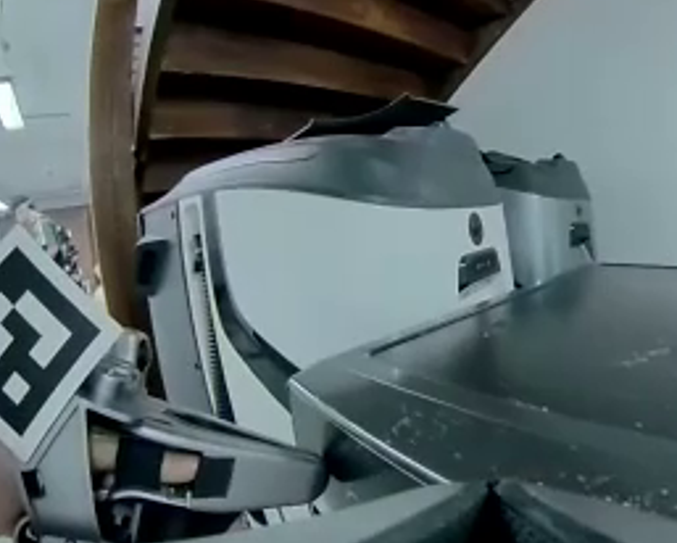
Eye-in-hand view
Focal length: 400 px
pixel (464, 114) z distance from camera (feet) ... 5.6
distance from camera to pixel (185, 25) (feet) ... 4.0
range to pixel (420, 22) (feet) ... 4.7
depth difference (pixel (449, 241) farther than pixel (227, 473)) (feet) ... 1.2
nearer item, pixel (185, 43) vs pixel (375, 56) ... pixel (185, 43)
